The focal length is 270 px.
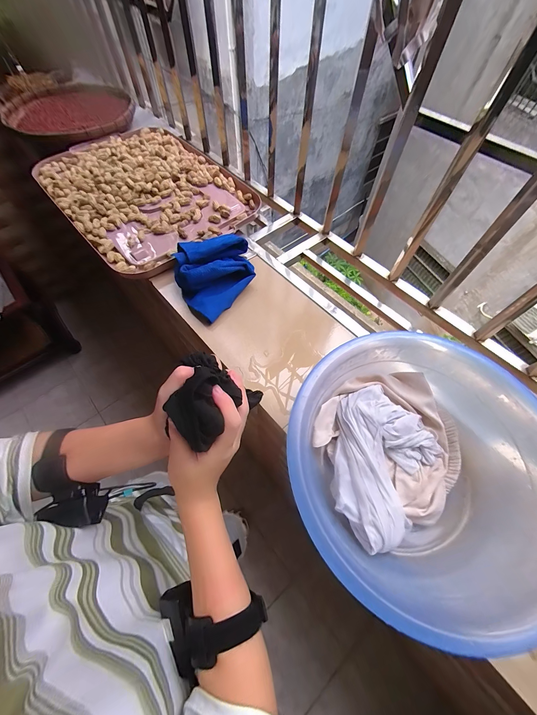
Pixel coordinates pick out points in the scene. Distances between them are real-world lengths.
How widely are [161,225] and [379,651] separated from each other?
1.625m

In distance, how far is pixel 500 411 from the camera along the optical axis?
0.390 m

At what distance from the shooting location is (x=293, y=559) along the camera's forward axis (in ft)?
3.685

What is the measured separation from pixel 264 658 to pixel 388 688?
1.239 meters

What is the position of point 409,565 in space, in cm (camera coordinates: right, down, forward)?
(17.9, 26.5, 33.9)

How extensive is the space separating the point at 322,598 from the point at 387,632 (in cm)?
25.3

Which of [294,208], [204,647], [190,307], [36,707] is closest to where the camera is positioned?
[36,707]

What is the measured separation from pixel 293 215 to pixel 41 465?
2.427 ft

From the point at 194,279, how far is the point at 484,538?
608 millimetres

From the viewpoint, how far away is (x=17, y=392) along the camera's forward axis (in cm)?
151.4

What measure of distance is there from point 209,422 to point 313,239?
60.5 cm

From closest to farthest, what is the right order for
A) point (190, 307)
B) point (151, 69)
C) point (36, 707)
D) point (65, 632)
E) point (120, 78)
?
point (36, 707), point (65, 632), point (190, 307), point (151, 69), point (120, 78)

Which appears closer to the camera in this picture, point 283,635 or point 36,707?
point 36,707

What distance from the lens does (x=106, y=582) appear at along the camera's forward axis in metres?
0.284

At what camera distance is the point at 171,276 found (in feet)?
2.017

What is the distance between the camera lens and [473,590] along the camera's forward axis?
29.6 centimetres

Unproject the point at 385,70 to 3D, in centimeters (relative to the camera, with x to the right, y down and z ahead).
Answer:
(18.9, -46.5, 43.1)

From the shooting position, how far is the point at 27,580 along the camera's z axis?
21.4cm

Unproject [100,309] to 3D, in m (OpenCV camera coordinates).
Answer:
(-1.124, -0.321, 1.779)

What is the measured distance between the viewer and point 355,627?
3.392ft

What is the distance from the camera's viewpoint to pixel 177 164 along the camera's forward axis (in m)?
0.769

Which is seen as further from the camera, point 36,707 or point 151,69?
point 151,69

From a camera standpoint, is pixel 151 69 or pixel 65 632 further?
pixel 151 69
